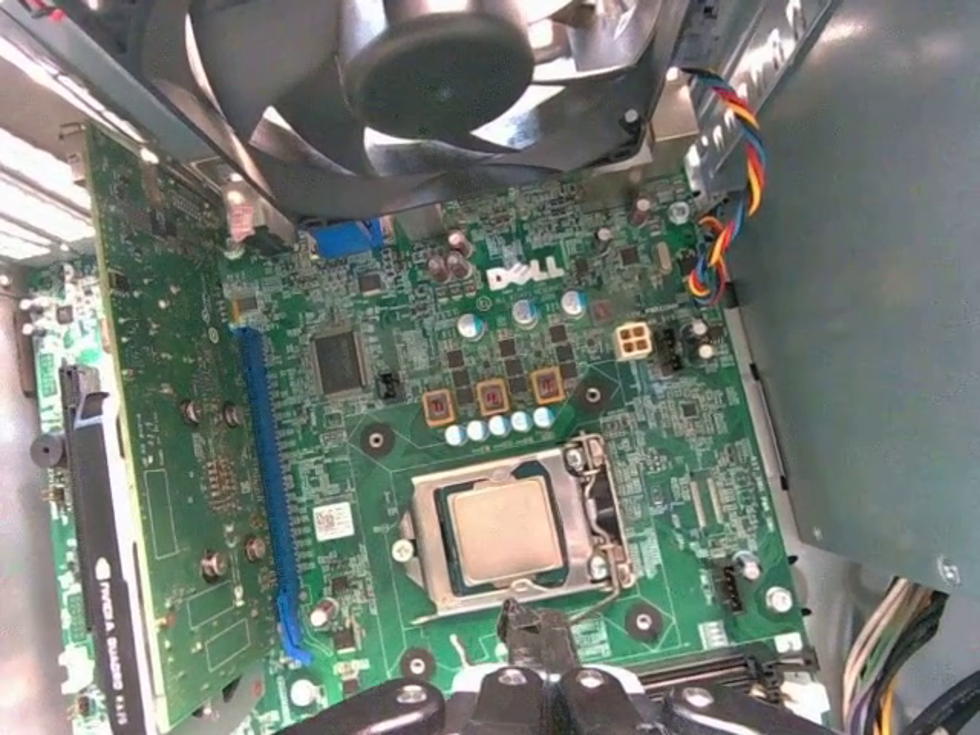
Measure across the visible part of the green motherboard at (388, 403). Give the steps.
Real size ≈ 18.0 cm
Opposite edges: (123, 438), (733, 359)
Size in the image = √((733 − 123)² + (438 − 359)²) = 615 px
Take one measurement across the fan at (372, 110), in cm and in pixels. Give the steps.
Real size ≈ 10.0 cm
Opposite edges: (179, 110), (651, 110)
Size in the image = 651 − 179 = 472 px
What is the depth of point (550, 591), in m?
0.194
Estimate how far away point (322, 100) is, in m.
0.124
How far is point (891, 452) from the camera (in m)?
0.142
